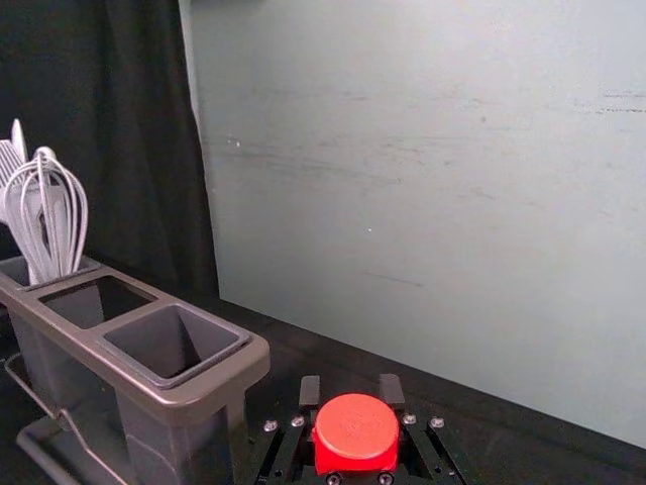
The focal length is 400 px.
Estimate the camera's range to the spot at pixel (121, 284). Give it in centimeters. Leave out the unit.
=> 26.9
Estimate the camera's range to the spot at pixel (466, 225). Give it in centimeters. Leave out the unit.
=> 65.9
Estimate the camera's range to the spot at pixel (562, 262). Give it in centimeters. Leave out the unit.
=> 59.9
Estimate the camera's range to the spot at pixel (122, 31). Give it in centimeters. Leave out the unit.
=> 77.3
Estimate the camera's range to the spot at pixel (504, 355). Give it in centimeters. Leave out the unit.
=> 69.1
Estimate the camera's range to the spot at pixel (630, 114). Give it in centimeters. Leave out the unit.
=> 50.6
